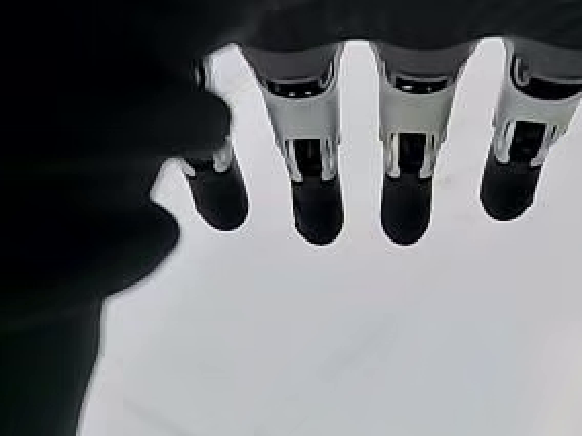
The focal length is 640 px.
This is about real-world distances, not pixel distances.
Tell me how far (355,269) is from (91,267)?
2.350 ft

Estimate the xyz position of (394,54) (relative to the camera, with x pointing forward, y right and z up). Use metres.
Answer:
(0.111, 0.017, 0.027)

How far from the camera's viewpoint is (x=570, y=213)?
691 millimetres

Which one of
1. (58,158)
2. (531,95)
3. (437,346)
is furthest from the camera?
(437,346)

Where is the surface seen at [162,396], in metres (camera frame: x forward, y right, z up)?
(0.797, -0.160, -0.222)

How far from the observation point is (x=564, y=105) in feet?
0.452

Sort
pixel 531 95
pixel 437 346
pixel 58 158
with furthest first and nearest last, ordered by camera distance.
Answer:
1. pixel 437 346
2. pixel 531 95
3. pixel 58 158

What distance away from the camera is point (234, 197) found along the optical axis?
19.9cm

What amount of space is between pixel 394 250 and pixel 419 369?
5.85 inches

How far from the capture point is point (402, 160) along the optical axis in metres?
0.174

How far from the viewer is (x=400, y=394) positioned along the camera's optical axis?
2.227 feet

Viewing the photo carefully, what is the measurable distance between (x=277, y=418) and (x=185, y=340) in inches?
6.66

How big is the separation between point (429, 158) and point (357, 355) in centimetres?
57.4

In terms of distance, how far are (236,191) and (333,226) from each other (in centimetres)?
3.0

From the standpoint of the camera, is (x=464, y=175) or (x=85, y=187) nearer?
(x=85, y=187)

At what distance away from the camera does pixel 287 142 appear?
0.166 metres

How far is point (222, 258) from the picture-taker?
853 millimetres

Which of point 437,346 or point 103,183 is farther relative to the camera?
point 437,346

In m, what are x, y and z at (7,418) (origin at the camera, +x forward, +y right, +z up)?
(0.059, -0.025, -0.018)

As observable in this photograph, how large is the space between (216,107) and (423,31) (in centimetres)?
3.7

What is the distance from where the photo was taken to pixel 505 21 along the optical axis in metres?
0.090

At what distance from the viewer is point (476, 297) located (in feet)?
2.271

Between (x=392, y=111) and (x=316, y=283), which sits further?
(x=316, y=283)
